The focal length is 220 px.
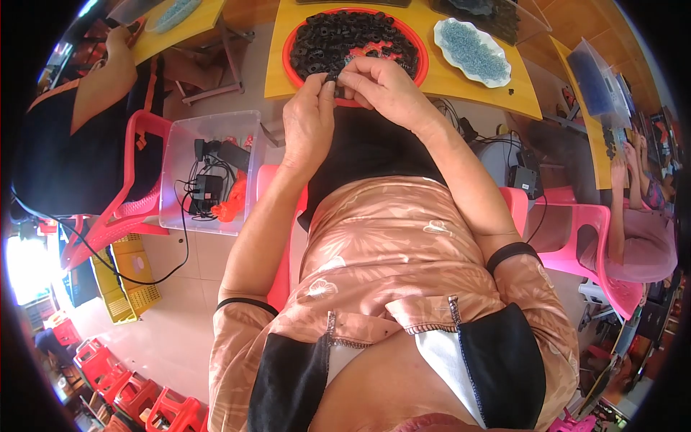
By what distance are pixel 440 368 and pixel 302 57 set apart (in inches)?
16.79

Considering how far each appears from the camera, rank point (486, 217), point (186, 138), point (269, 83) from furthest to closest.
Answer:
point (186, 138) > point (269, 83) > point (486, 217)

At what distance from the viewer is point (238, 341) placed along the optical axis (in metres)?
0.20

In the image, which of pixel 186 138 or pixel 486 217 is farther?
pixel 186 138

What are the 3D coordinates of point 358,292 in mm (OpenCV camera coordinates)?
(7, 71, 211)

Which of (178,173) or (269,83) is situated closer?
(269,83)

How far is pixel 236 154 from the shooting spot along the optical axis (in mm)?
558

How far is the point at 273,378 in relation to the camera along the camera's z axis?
5.86 inches

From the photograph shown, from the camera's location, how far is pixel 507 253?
0.22 meters

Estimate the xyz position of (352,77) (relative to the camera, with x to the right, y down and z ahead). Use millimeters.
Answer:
(1, -170, 229)

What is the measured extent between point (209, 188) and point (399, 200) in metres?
0.52

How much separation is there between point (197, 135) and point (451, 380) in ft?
2.58

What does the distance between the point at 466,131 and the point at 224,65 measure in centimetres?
122.2

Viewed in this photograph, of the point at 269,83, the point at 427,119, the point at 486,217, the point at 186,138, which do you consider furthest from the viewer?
the point at 186,138

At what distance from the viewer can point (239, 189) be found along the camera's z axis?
54.3 cm

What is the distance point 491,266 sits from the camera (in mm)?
236

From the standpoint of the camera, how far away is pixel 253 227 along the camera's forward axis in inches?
10.76

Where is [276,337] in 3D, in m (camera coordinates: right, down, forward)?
(-0.074, 0.116, 0.189)

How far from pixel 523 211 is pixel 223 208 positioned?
68.3 centimetres

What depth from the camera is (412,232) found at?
26.4 centimetres

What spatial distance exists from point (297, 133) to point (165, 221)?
503mm

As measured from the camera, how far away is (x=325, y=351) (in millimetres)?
165

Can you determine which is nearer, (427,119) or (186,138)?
(427,119)
